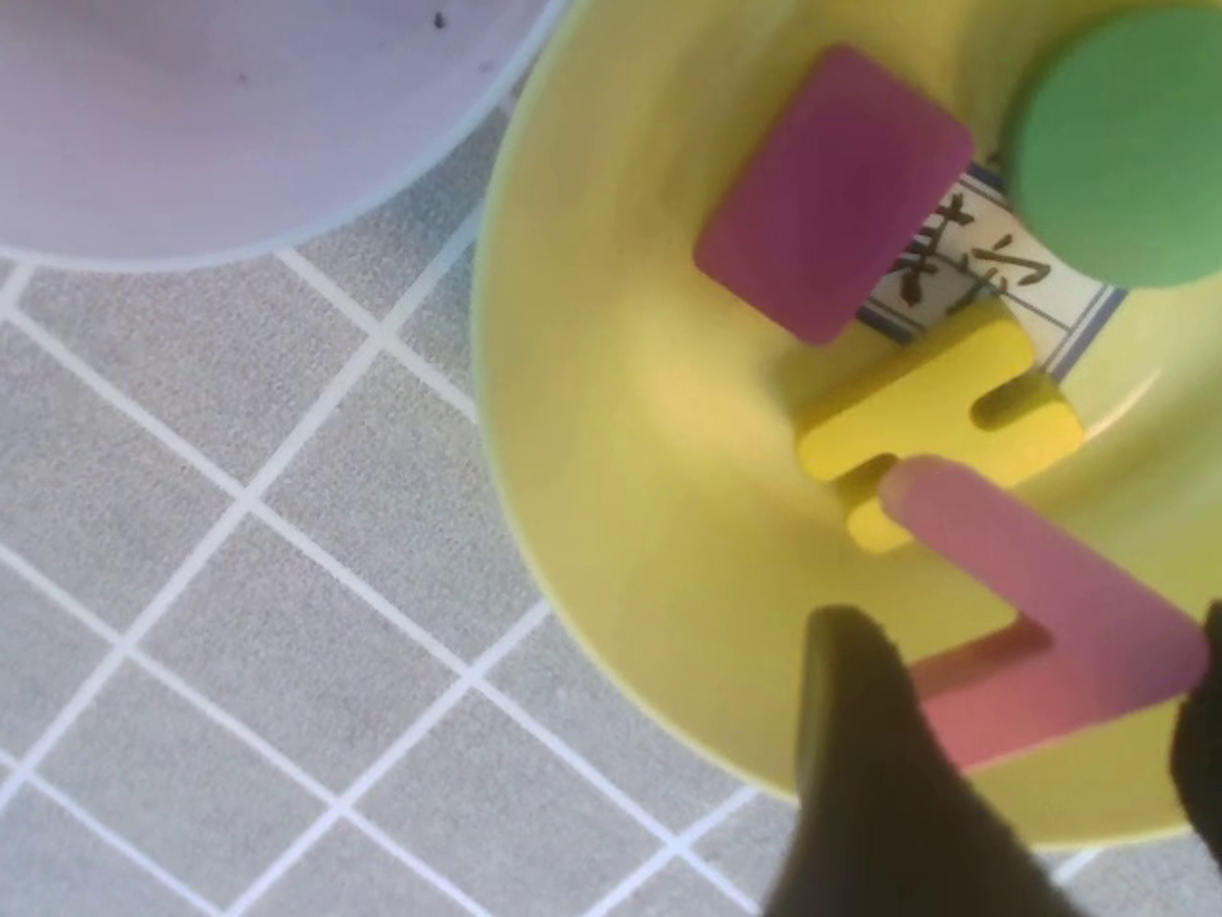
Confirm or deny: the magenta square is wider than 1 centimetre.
yes
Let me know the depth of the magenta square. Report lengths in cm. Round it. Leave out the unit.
15
